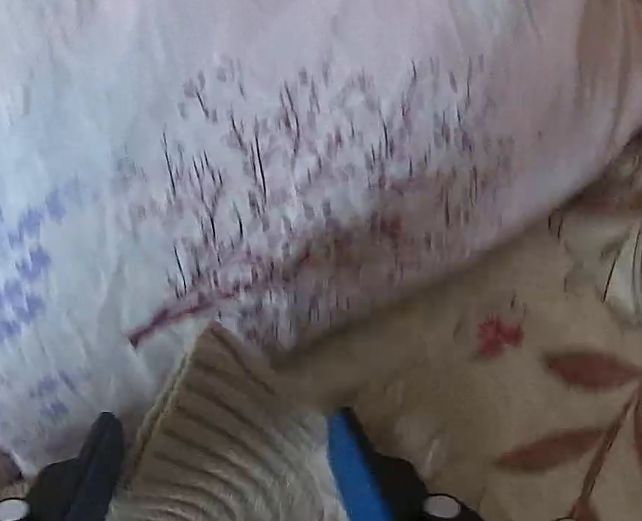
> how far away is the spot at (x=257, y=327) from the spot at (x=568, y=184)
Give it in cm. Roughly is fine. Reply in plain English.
Straight-line distance, the spot at (x=568, y=184) to the spot at (x=257, y=327): 12 cm.
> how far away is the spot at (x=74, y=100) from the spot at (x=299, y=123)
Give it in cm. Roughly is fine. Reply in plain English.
Straight-line distance, the spot at (x=299, y=123) to the spot at (x=74, y=100): 7 cm.
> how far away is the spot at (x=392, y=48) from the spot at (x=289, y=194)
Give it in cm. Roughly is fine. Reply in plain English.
Straight-line distance, the spot at (x=289, y=194) to the spot at (x=392, y=48): 5 cm.
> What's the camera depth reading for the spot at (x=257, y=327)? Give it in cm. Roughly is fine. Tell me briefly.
The spot at (x=257, y=327) is at a depth of 15 cm.
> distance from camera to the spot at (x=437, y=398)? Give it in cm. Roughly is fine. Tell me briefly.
The depth at the spot at (x=437, y=398) is 15 cm.
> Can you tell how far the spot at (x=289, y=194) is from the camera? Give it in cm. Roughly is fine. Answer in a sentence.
The estimated depth of the spot at (x=289, y=194) from the camera is 13 cm.
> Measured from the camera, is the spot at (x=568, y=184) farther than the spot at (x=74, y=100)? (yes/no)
Yes
